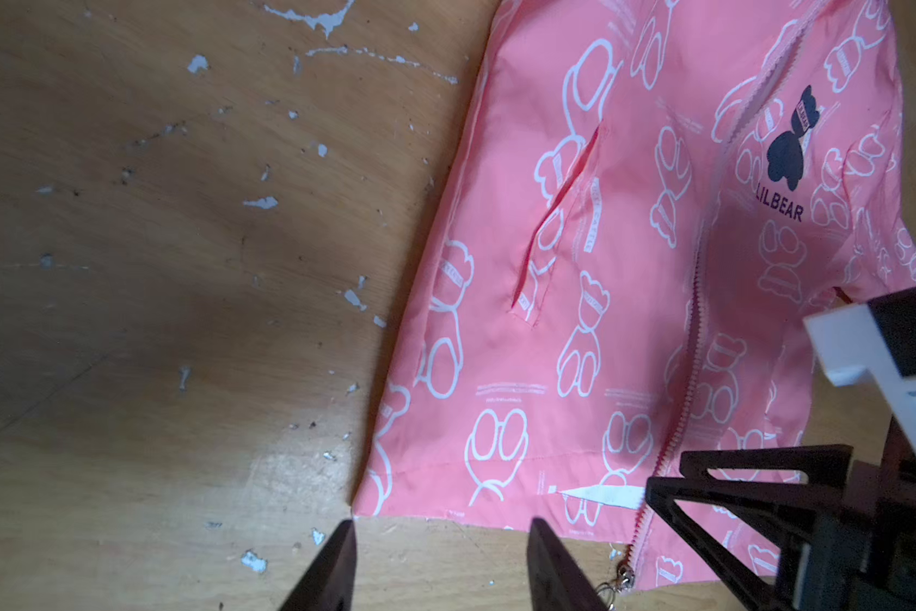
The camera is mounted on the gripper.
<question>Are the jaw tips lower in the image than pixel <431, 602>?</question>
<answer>No.</answer>
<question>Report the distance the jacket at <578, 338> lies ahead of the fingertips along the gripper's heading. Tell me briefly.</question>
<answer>11.5 centimetres.</answer>
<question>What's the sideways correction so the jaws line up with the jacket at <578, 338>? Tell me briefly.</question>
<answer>About 8.4 centimetres to the right.</answer>
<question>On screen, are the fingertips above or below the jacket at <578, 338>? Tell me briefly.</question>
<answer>The fingertips appear below the jacket at <578, 338> in the image.</answer>
